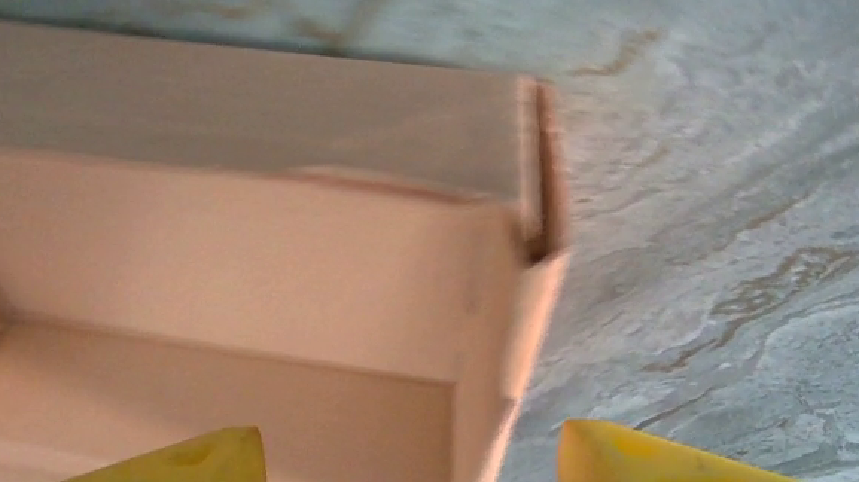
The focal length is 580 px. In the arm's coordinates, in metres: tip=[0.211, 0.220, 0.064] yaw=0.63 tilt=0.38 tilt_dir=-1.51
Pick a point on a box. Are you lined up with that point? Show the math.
Box: at (189, 238)
Where the gripper would land: (454, 244)
Error right in the image ≈ -0.063 m
Error up in the image ≈ -0.006 m
Image right, in the arm's axes = (cos(yaw), sin(yaw)) = (cos(0.63), sin(0.63)) = (0.808, 0.589)
Image up, in the arm's axes = (-sin(yaw), cos(yaw)) = (-0.589, 0.808)
Move = error right · image right + error up · image up = -0.063 · (0.808, 0.589) + (-0.006) · (-0.589, 0.808) = (-0.047, -0.042) m
Goal = tip + move = (0.211, 0.220) + (-0.047, -0.042) = (0.164, 0.178) m
Distance to move = √((-0.047)² + (-0.042)²) = 0.063 m
Lined up (within 0.02 m)? 0.063 ≥ 0.02, so no
